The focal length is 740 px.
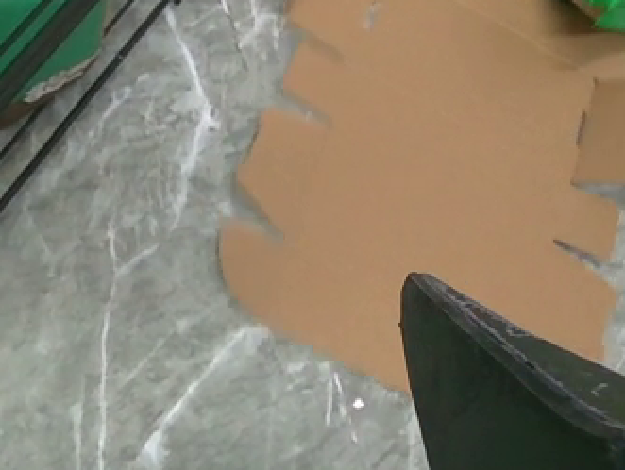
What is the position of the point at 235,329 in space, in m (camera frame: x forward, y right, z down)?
(0.416, -0.044, 0.053)

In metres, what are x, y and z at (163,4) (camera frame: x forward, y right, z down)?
(0.449, -0.093, -0.144)

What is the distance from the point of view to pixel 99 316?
1.265 feet

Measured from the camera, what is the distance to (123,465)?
37.1 centimetres

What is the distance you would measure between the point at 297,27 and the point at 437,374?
0.403m

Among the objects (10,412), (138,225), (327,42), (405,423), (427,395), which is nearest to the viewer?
(427,395)

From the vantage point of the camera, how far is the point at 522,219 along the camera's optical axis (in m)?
0.525

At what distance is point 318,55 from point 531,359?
0.416m

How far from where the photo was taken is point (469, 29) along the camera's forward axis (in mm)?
557

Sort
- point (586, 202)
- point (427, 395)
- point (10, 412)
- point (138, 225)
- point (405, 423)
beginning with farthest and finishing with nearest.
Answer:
point (586, 202), point (405, 423), point (138, 225), point (10, 412), point (427, 395)

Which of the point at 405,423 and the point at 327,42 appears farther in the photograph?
the point at 327,42

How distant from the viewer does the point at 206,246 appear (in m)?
0.422

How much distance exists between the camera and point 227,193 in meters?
0.438

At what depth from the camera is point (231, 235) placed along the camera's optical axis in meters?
0.431

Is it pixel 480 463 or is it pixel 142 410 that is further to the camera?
pixel 142 410

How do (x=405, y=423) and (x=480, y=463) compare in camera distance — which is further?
(x=405, y=423)

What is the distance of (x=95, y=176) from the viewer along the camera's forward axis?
40.6 centimetres

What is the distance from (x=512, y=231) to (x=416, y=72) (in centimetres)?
12.7

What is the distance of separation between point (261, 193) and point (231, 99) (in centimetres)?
6.4

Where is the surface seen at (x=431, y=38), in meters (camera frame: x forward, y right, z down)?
(0.540, 0.085, -0.142)

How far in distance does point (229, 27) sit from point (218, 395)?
9.15 inches

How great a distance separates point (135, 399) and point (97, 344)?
0.035 meters

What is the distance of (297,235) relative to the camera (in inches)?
17.69
